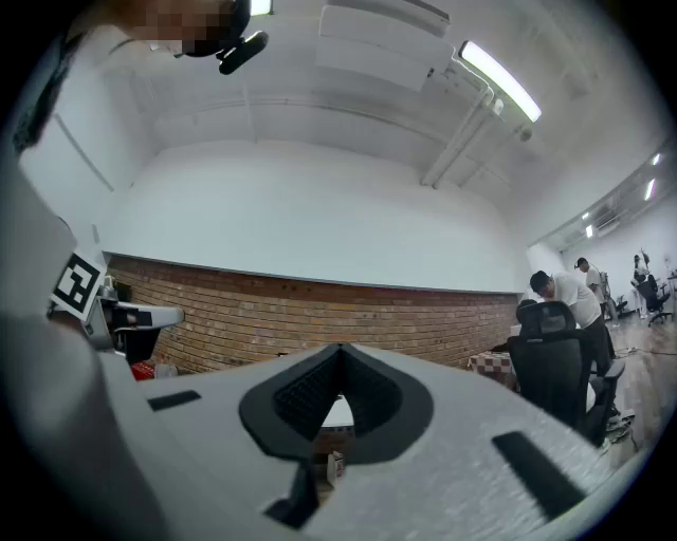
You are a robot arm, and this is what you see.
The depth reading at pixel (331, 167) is 1.6 m.
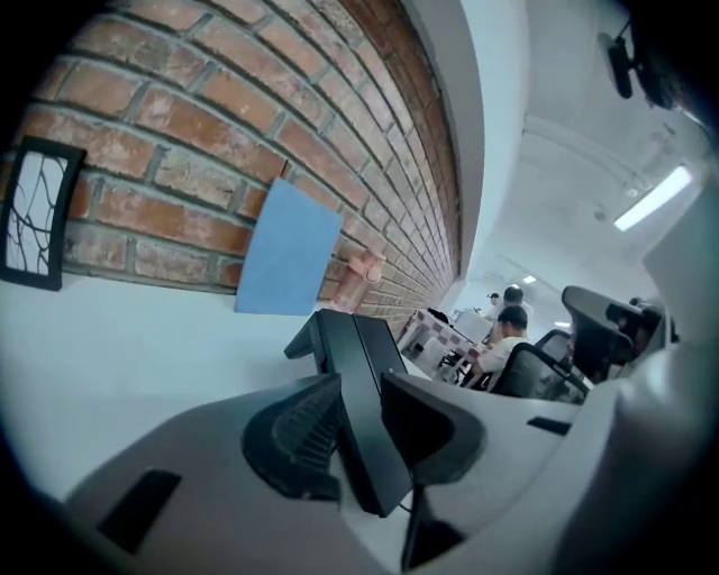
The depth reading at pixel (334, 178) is 0.3 m.
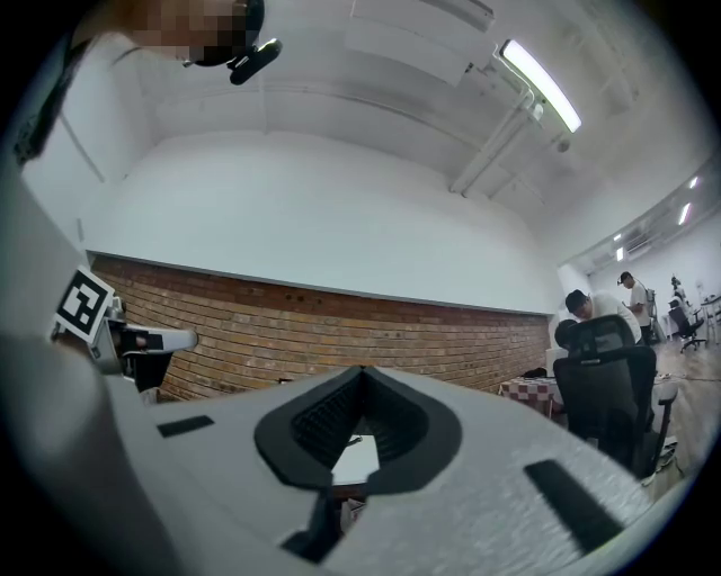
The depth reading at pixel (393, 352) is 1.0 m.
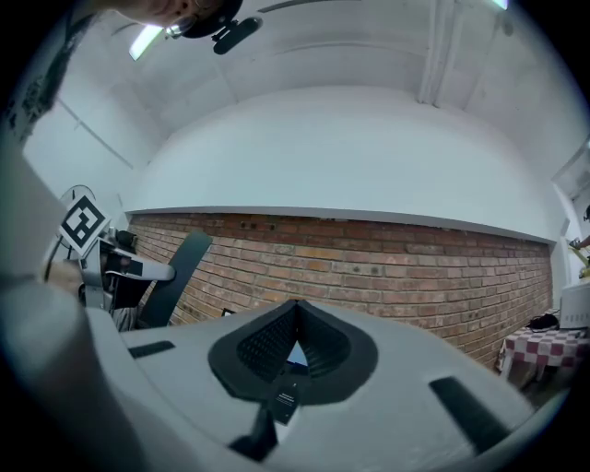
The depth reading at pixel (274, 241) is 0.7 m.
